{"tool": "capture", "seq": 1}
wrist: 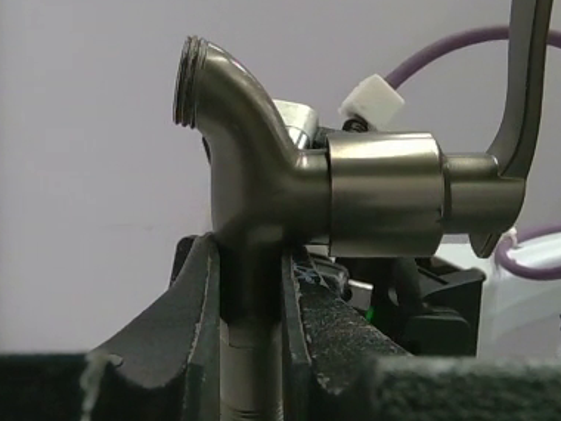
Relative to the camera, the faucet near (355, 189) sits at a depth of one hundred twenty-six millimetres.
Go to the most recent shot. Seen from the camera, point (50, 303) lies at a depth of nine hundred nine millimetres.
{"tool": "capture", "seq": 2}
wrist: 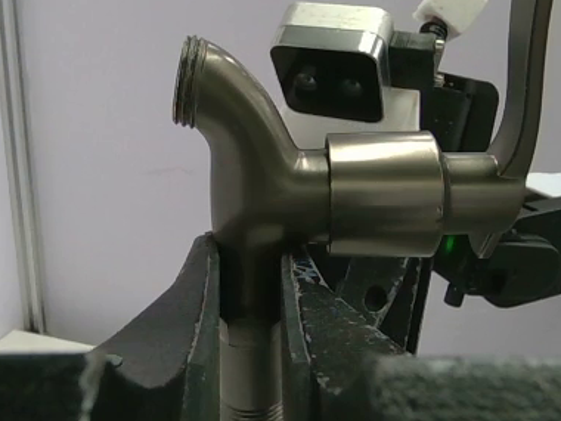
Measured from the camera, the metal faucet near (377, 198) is one hundred thirty-one millimetres away.
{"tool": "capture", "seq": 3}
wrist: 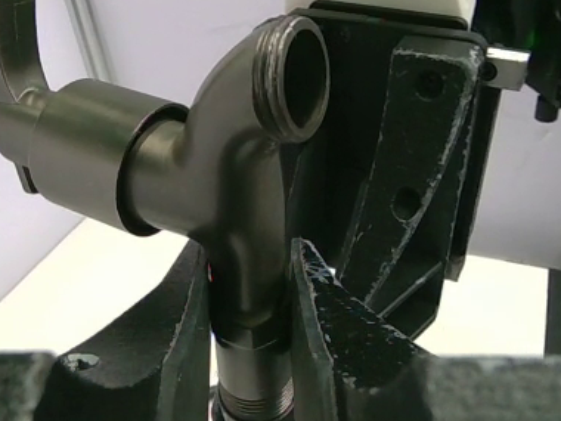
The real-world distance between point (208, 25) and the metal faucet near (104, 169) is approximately seven hundred thirty-six millimetres.
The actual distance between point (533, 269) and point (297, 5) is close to six hundred seventy-eight millimetres.
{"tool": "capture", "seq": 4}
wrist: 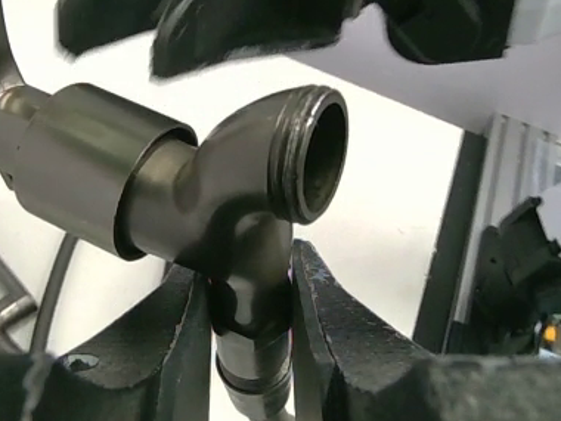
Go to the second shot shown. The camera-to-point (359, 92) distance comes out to two hundred fifteen millimetres.
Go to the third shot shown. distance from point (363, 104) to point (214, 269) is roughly eighty-five millimetres
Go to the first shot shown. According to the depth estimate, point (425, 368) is thirty-six millimetres from the camera.
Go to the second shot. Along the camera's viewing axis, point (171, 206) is eight hundred sixty millimetres out.
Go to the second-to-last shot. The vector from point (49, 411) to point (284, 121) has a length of sixty-one millimetres.
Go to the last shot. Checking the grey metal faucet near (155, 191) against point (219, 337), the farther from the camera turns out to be point (219, 337).
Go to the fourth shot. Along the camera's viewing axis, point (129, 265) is five hundred sixty-seven millimetres out.
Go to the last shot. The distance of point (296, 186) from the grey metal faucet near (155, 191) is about thirty millimetres.
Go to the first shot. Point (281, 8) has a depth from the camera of seven hundred fifty-one millimetres.
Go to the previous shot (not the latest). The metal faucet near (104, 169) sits one hundred fourteen millimetres from the camera.
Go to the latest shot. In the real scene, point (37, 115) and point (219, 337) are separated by sixty-three millimetres, point to point.
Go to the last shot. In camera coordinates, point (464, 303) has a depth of six hundred ten millimetres.
